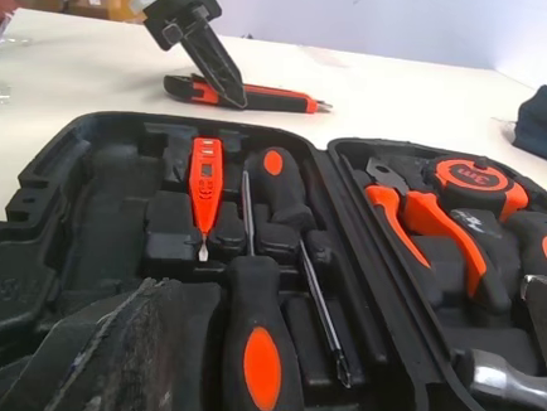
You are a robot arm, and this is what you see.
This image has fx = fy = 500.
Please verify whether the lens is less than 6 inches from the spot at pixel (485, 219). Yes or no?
no

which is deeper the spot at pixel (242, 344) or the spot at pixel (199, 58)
the spot at pixel (199, 58)

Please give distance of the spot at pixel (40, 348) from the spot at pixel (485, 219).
9.7 inches

